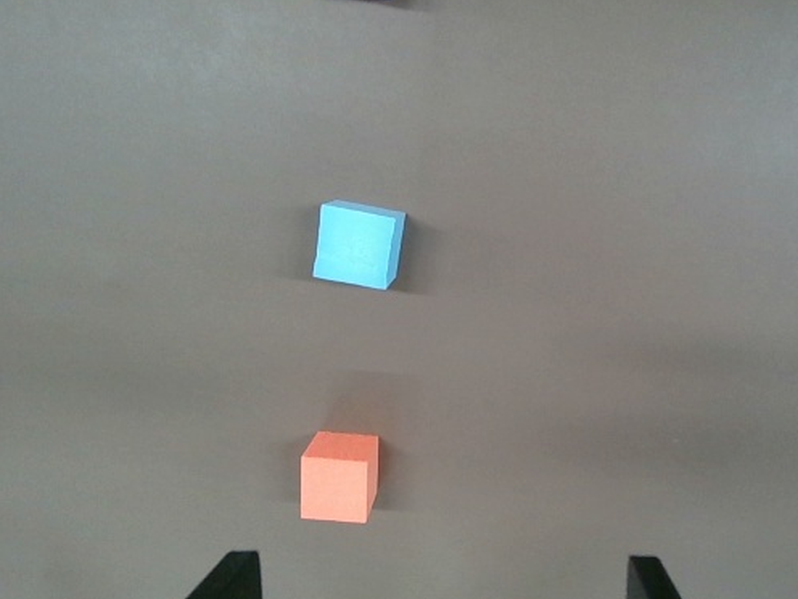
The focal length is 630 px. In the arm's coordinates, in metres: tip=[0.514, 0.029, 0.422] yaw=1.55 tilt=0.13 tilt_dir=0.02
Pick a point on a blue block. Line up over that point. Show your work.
Blue block: pixel (357, 243)
Going straight down, the gripper lands at: (472, 292)
Gap right in the image ≈ -0.091 m
Gap up in the image ≈ 0.051 m
Image right, in the arm's axes = (cos(yaw), sin(yaw)) = (cos(1.55), sin(1.55)) = (0.021, 1.000)
Image up, in the arm's axes = (-sin(yaw), cos(yaw)) = (-1.000, 0.021)
Move = gap right × image right + gap up × image up = -0.091 × (0.021, 1.000) + 0.051 × (-1.000, 0.021) = (-0.053, -0.090) m
Goal = tip + move = (0.514, 0.029) + (-0.053, -0.090) = (0.461, -0.061) m
Length of the move = √((-0.053)² + (-0.090)²) = 0.104 m
Lined up before the move (within 0.02 m)? 0.104 ≥ 0.02, so no
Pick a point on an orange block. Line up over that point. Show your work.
Orange block: pixel (341, 479)
Going straight down, the gripper lands at: (472, 292)
Gap right in the image ≈ -0.120 m
Gap up in the image ≈ -0.160 m
Image right, in the arm's axes = (cos(yaw), sin(yaw)) = (cos(1.55), sin(1.55)) = (0.021, 1.000)
Image up, in the arm's axes = (-sin(yaw), cos(yaw)) = (-1.000, 0.021)
Move = gap right × image right + gap up × image up = -0.120 × (0.021, 1.000) + (-0.160) × (-1.000, 0.021) = (0.157, -0.123) m
Goal = tip + move = (0.514, 0.029) + (0.157, -0.123) = (0.671, -0.094) m
Length of the move = √(0.157² + (-0.123)²) = 0.199 m
Lined up before the move (within 0.02 m)? 0.199 ≥ 0.02, so no
